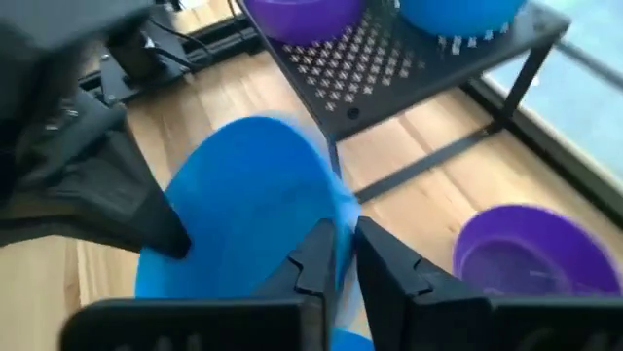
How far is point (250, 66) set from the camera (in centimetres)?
46.1

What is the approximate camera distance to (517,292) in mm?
273

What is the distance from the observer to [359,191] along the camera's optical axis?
34.0cm

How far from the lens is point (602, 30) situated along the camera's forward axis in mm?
1515

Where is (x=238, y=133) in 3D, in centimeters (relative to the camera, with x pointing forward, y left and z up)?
(16.0, 4.0, 2.2)

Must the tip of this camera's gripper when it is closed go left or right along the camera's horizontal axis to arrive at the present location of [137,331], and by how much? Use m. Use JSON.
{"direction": "left", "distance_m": 0.031}

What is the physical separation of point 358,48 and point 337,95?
53 millimetres

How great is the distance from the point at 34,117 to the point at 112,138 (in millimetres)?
32

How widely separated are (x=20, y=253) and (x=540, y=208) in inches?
20.74

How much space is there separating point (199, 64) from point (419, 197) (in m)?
0.353

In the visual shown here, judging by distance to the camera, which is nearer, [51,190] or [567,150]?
[51,190]

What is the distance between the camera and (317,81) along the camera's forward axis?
242 millimetres

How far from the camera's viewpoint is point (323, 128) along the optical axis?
0.223 metres

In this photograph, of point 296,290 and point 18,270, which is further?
point 18,270

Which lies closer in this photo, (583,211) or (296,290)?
(296,290)

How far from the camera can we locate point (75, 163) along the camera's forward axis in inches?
5.20

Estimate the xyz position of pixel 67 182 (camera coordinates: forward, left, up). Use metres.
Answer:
(0.128, 0.102, -0.002)

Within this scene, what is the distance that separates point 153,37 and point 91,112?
0.407 meters

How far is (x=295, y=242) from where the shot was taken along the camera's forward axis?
0.523 ft

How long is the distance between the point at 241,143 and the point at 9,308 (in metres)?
0.346

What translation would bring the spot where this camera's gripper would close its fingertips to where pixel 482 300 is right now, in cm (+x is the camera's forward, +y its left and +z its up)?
(-7.0, -1.0, 0.3)

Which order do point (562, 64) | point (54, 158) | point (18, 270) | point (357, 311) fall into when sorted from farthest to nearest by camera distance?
point (562, 64) > point (18, 270) > point (357, 311) > point (54, 158)

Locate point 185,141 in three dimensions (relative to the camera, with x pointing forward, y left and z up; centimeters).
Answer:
(40.2, 16.8, 4.5)

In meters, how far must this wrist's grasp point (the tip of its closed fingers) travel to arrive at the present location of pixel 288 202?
0.064

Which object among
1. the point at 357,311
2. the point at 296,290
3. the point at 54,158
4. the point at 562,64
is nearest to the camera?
the point at 296,290

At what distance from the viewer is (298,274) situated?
0.066 metres

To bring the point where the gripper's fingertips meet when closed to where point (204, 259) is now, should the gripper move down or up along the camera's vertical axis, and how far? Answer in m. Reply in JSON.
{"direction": "down", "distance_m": 0.027}
